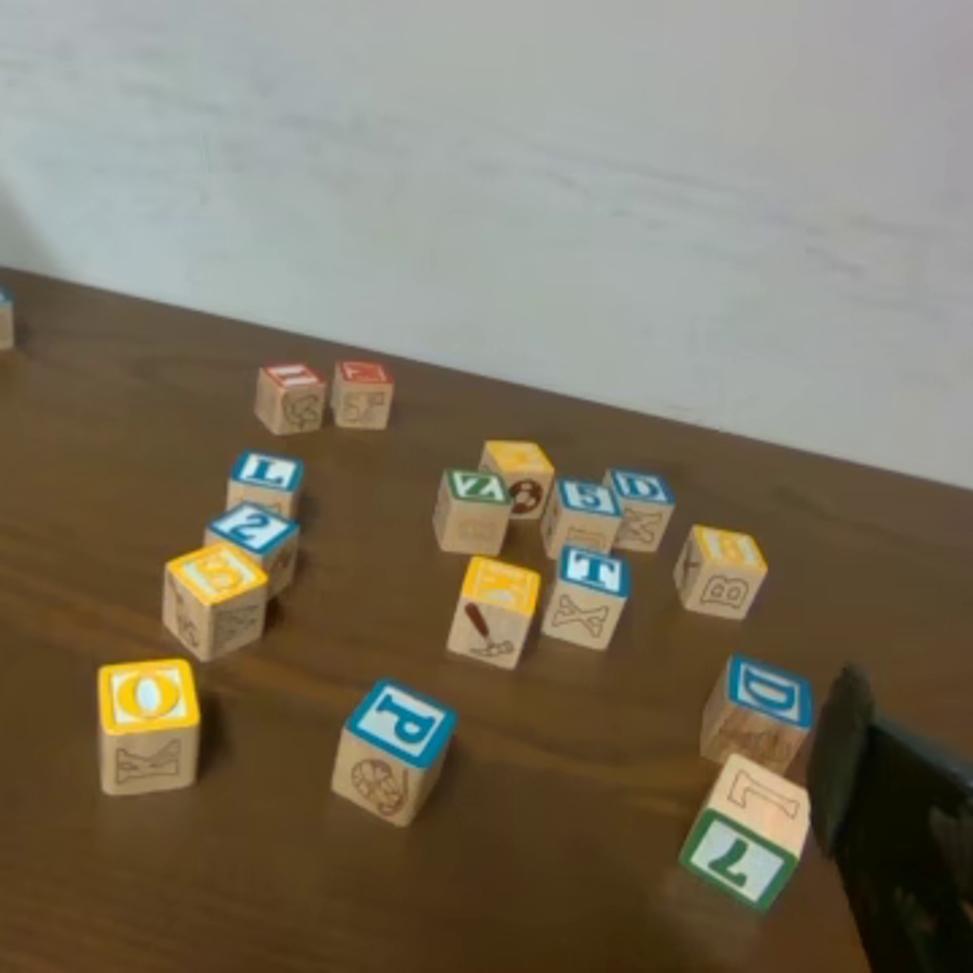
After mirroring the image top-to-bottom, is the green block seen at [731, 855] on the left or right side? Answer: right
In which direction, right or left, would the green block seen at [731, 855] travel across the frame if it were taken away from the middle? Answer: right
